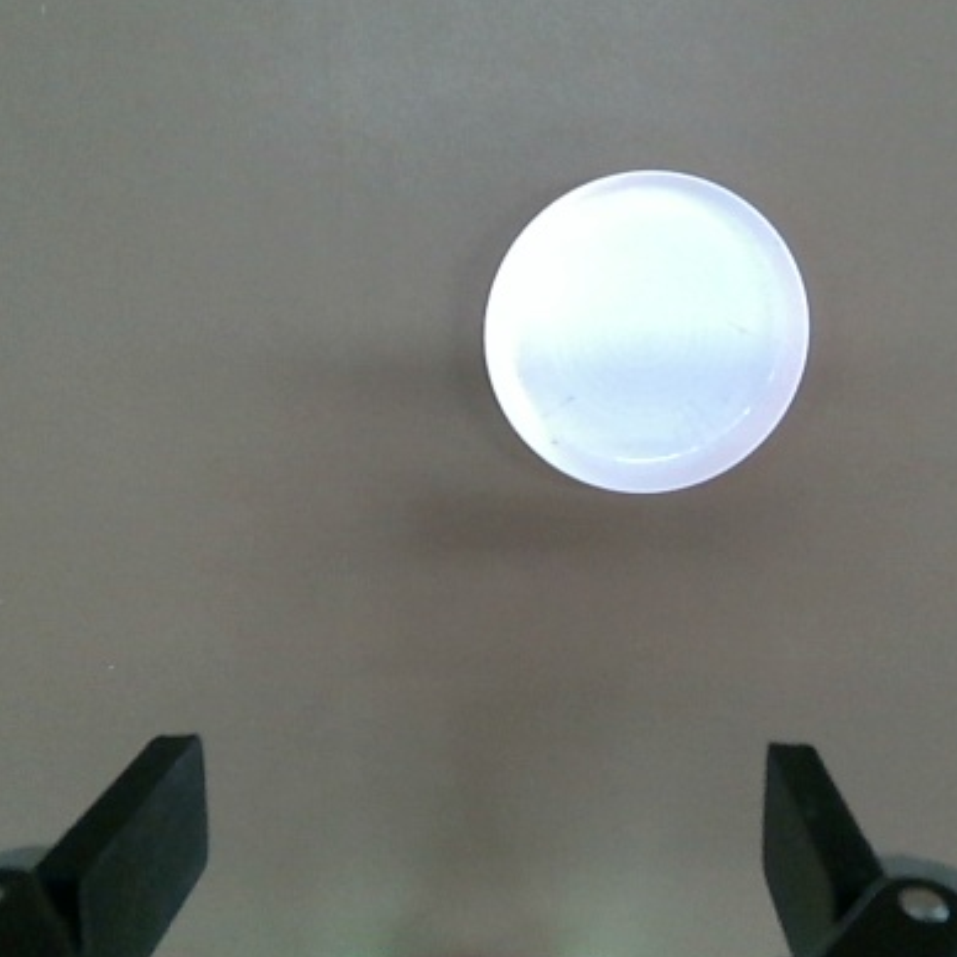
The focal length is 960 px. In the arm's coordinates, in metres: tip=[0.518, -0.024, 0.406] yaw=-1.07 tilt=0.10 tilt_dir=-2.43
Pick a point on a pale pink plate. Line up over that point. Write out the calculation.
Pale pink plate: pixel (644, 326)
Where the gripper would land: (515, 372)
Offset right in the image ≈ 0.076 m
Offset up in the image ≈ 0.026 m
Image right, in the arm's axes = (cos(yaw), sin(yaw)) = (cos(-1.07), sin(-1.07)) = (0.480, -0.877)
Image up, in the arm's axes = (-sin(yaw), cos(yaw)) = (0.877, 0.480)
Move = offset right × image right + offset up × image up = 0.076 × (0.480, -0.877) + 0.026 × (0.877, 0.480) = (0.059, -0.054) m
Goal = tip + move = (0.518, -0.024) + (0.059, -0.054) = (0.577, -0.078) m
Length of the move = √(0.059² + (-0.054)²) = 0.080 m
Lined up already (within 0.02 m)? 0.080 ≥ 0.02, so no
